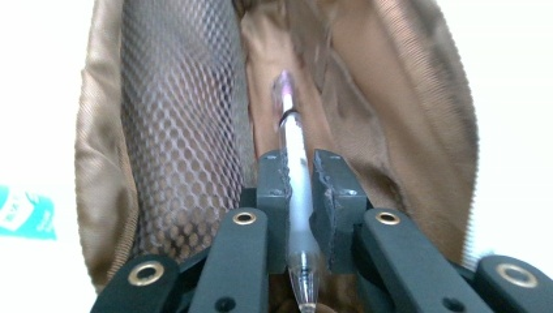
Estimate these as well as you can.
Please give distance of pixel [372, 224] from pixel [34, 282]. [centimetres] 20.1cm.
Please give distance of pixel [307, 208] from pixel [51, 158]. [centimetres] 19.8cm.
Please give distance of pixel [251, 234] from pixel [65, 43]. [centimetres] 27.4cm.
